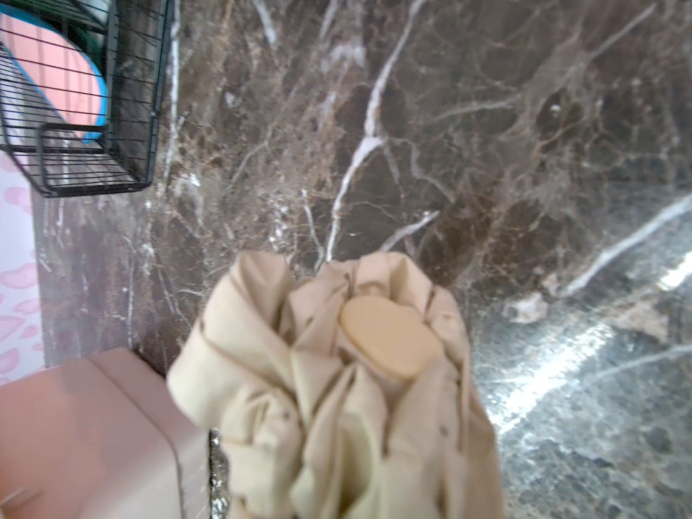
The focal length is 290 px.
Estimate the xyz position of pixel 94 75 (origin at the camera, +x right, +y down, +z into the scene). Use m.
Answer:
(-0.214, -0.145, 0.237)

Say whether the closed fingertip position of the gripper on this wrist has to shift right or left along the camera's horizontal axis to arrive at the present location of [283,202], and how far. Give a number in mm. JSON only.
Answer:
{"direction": "left", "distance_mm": 41}

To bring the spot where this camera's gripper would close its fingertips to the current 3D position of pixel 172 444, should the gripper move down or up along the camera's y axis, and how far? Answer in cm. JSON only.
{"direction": "down", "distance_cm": 10.1}

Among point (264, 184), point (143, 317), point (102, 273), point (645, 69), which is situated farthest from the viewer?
point (102, 273)

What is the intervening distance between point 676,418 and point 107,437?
356mm

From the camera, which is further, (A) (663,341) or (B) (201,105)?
(B) (201,105)

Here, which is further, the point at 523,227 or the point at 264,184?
the point at 264,184

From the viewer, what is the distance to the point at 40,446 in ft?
0.696

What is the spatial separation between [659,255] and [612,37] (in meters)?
0.072

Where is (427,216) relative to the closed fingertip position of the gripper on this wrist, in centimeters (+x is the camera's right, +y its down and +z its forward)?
(3.8, -7.1, 4.9)

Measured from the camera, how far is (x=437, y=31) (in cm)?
12.5

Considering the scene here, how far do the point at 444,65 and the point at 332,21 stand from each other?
6.2 cm

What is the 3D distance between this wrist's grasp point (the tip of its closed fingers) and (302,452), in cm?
4.1

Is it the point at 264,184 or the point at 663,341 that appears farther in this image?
the point at 264,184

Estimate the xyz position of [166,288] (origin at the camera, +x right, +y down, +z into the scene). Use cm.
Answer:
(-17.8, 2.7, 27.9)

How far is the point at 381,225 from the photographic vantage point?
0.156 m

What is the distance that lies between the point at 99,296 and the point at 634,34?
510mm

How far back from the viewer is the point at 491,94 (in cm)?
12.1

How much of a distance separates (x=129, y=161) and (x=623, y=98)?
0.334 m

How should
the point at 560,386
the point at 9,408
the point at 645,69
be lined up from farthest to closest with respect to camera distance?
1. the point at 9,408
2. the point at 560,386
3. the point at 645,69

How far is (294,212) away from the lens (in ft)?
0.597

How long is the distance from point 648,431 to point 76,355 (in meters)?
0.688

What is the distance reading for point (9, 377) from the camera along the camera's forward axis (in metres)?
0.602

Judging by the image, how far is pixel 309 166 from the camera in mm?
169

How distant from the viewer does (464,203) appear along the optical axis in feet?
0.441

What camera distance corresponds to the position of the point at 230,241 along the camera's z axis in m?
0.217

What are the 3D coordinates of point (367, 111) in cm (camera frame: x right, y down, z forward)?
(1.1, -6.9, 14.6)
